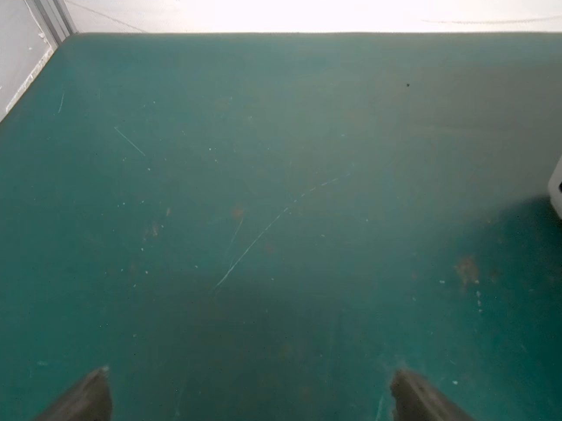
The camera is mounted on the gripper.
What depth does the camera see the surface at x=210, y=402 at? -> Maybe 14.8 cm.
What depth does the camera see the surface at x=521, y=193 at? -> Maybe 23.6 cm.
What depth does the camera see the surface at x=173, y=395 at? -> Maybe 14.9 cm.
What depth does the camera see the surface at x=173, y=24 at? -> Maybe 37.7 cm.
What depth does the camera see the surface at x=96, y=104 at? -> Maybe 29.5 cm.
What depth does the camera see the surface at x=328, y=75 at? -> Maybe 32.4 cm.
